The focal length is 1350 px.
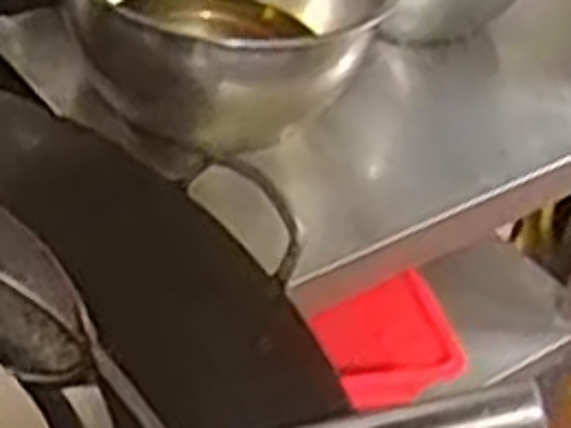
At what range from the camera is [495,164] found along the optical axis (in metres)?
1.36

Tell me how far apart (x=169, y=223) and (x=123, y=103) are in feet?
1.25

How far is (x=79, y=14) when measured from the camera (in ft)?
3.59

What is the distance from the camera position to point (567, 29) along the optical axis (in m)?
1.57

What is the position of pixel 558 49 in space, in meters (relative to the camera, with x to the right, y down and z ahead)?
(0.308, -0.189, 1.580)

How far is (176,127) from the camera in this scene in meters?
1.16

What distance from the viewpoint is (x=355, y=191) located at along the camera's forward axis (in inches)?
51.27

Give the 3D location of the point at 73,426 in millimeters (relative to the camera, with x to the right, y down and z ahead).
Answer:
(-121, 122, 770)

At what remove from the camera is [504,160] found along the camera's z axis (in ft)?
4.46

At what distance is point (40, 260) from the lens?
70.3 centimetres

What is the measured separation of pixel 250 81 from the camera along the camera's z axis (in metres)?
1.10

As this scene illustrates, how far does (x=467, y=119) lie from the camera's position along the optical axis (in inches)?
54.09

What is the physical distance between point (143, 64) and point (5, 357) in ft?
1.28

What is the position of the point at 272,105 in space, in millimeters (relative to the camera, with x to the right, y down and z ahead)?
(-12, -91, 1143)
